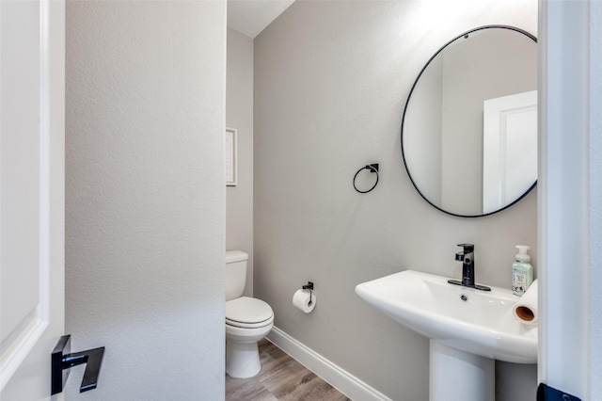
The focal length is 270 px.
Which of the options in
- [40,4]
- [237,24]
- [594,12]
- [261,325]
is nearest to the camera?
[594,12]

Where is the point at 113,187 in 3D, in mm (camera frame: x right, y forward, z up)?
(-584, 828, 40)

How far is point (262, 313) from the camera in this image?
1.83 metres

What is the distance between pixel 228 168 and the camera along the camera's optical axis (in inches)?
92.3

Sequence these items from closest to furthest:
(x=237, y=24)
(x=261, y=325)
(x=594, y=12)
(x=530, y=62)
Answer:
1. (x=594, y=12)
2. (x=530, y=62)
3. (x=261, y=325)
4. (x=237, y=24)

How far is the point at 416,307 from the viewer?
35.2 inches

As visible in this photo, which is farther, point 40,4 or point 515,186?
point 515,186

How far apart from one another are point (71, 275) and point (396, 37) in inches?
67.8

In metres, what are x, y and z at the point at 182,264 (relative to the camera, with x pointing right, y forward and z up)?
(-0.43, 0.96, -0.23)

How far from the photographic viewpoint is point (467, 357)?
95cm

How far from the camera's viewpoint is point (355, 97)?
1.63 meters

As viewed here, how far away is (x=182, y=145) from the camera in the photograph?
3.13 feet

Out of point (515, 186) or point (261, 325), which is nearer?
point (515, 186)

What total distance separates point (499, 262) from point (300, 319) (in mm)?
1398

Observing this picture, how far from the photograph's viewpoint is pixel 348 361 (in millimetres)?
1652

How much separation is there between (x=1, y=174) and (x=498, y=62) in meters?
1.48

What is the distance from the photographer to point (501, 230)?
1072 millimetres

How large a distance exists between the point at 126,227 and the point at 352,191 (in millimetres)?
1199

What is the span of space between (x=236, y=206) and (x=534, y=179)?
6.64 ft

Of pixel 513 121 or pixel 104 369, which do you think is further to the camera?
pixel 513 121

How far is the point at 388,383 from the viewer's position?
1430 mm

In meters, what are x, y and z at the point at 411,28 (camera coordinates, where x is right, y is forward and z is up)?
(0.56, 1.35, 0.87)

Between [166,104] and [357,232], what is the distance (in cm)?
119
